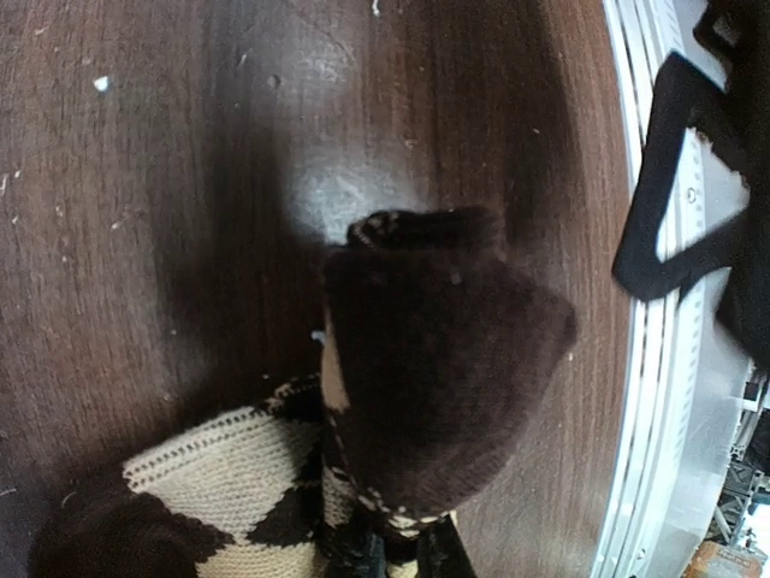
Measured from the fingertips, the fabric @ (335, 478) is 3 centimeters away.
